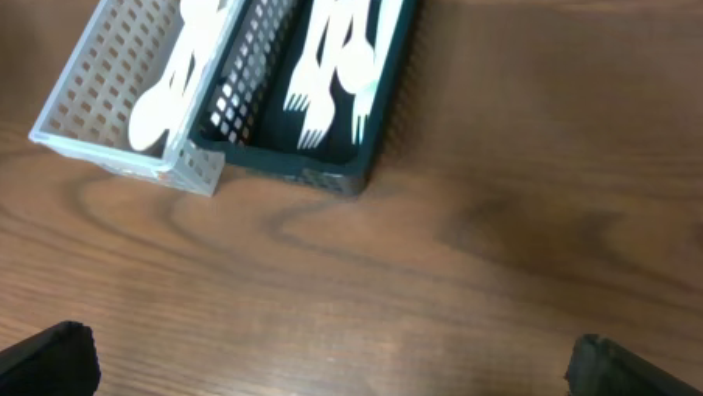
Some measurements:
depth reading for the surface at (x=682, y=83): 15.6 inches
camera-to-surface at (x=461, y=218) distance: 15.1 inches
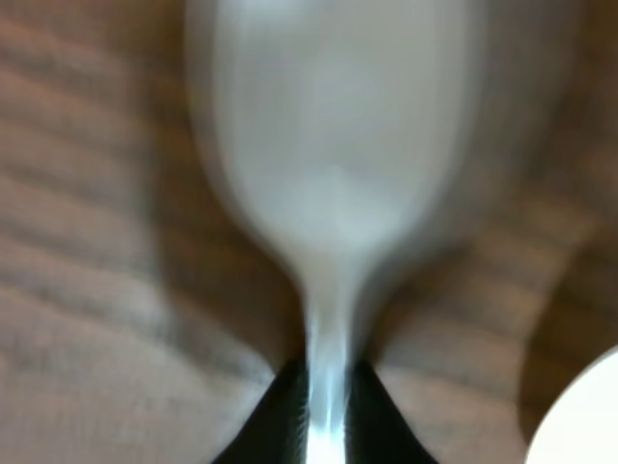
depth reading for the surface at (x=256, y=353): 3.7 inches
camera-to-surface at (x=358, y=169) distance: 3.0 inches
